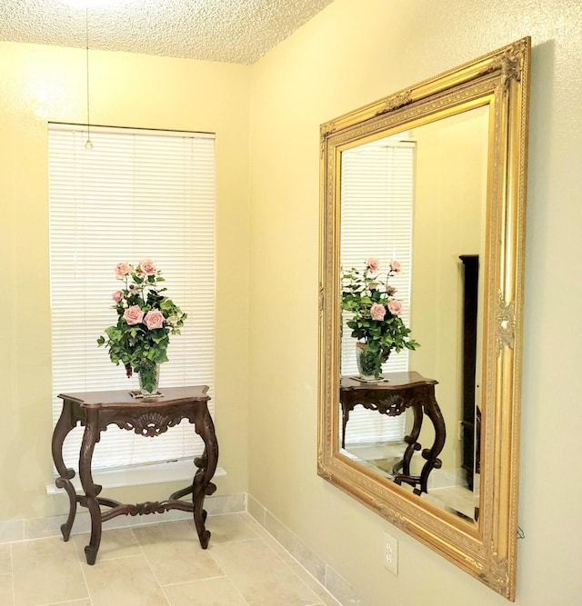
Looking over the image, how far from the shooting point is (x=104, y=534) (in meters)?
3.70

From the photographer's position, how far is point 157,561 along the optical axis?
335 cm

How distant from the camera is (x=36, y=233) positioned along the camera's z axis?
3.63 m

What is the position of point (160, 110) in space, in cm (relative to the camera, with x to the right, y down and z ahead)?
(-70, -104, 383)

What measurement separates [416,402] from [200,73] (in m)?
2.33

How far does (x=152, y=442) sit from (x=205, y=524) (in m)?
0.54

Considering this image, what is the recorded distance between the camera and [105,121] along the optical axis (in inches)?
147

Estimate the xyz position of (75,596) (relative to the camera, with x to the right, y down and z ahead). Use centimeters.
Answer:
(-91, 124, 299)

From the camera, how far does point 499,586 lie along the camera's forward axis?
6.66 feet

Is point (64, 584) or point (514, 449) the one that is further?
point (64, 584)

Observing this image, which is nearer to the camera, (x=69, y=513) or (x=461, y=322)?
(x=461, y=322)

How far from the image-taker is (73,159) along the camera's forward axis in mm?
3719

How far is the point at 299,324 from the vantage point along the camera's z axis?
338cm

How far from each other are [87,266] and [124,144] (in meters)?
0.69

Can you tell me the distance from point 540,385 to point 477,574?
632 mm

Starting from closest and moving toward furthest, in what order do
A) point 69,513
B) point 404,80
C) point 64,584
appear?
1. point 404,80
2. point 64,584
3. point 69,513

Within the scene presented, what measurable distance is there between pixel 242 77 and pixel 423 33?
68.4 inches

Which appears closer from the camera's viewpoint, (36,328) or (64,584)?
(64,584)

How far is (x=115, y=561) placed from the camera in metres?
3.35

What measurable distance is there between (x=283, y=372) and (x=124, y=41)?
6.04 ft

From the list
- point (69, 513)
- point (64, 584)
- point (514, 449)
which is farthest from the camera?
point (69, 513)

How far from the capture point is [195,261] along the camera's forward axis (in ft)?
13.0

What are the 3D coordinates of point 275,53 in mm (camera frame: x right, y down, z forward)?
(-76, -1275, 3621)
